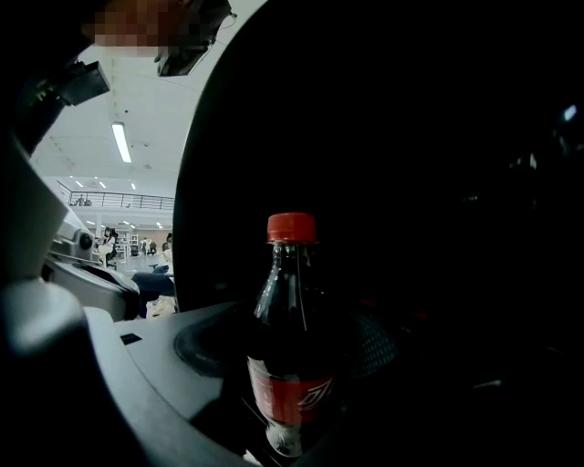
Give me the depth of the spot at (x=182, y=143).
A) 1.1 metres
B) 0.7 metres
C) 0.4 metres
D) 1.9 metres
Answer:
D
